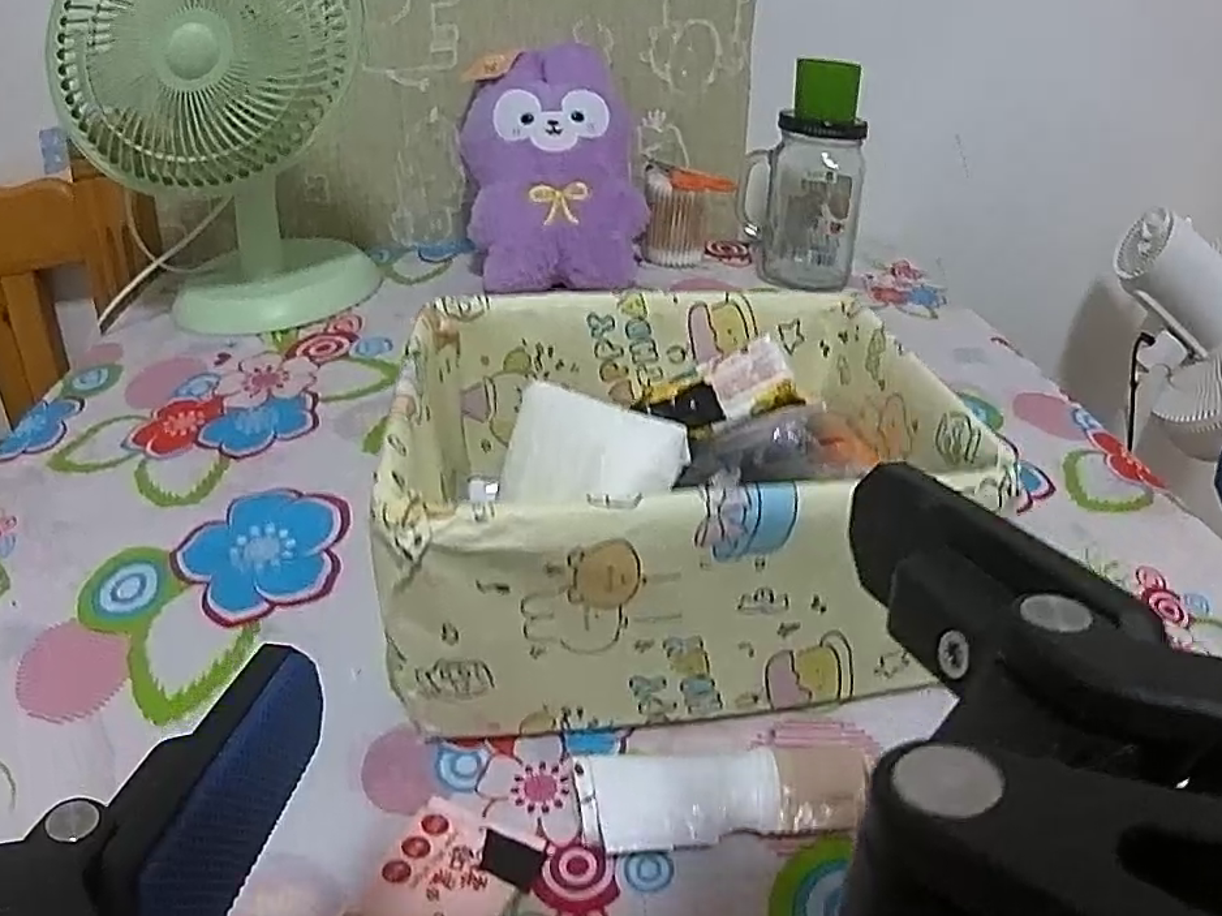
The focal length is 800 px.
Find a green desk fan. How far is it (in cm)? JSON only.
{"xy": [214, 90], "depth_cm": 40.9}
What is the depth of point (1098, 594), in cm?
6.7
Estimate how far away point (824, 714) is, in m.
0.269
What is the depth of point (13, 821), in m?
0.189
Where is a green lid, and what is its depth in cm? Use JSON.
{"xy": [829, 90], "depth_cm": 56.5}
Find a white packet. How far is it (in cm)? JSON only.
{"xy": [592, 446], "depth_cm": 27.9}
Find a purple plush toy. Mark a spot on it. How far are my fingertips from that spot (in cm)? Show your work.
Where the fingertips would meet: at (637, 635), depth: about 13.1 cm
Purple plush toy: at (553, 181), depth: about 57.9 cm
Ahead = object depth - fingertip depth = 57.9 - 13.1 = 44.8 cm
Right of the fingertips: about -6.4 cm
Down from the fingertips: about -21.8 cm
Distance = sqrt(ahead^2 + right^2 + down^2) = sqrt(44.8^2 + (-6.4)^2 + (-21.8)^2) = 50.2 cm
